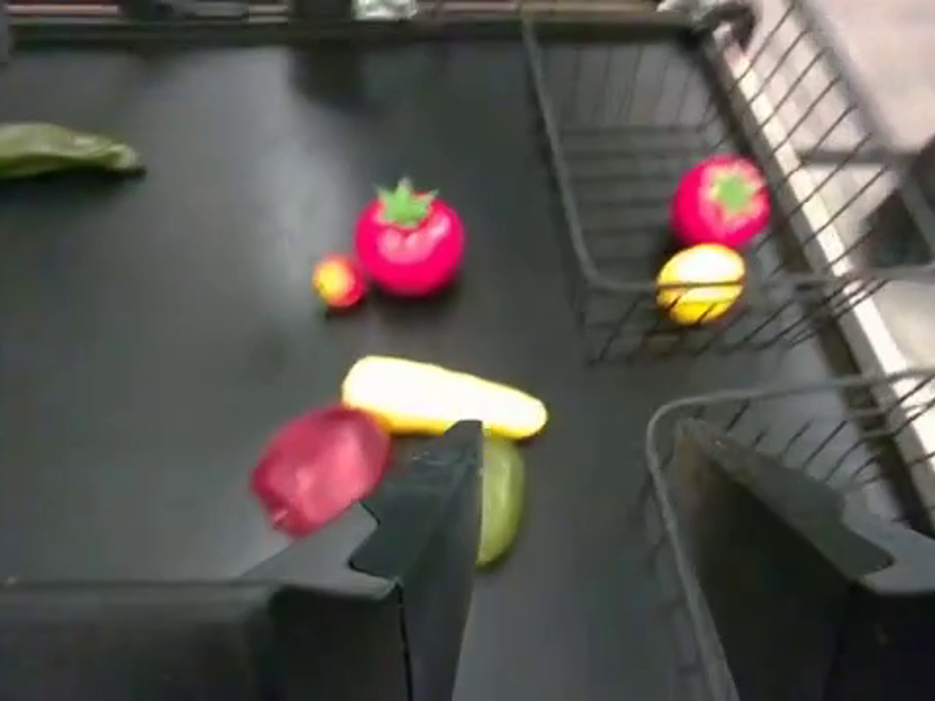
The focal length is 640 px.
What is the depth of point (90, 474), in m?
0.366
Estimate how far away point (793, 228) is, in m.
0.511
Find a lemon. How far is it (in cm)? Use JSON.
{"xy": [708, 265], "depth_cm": 43.6}
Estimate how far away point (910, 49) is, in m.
2.152
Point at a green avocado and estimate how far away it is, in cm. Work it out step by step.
Pixel: (501, 454)
Opposite edges: (499, 558), (504, 440)
Size in pixels = sqrt((504 - 499)**2 + (558 - 440)**2) = 118 px
Actual size ~ 6.4 cm
Distance from the camera = focal length * actual size / size in pixels = 640 * 6.4 / 118 = 34.7 cm
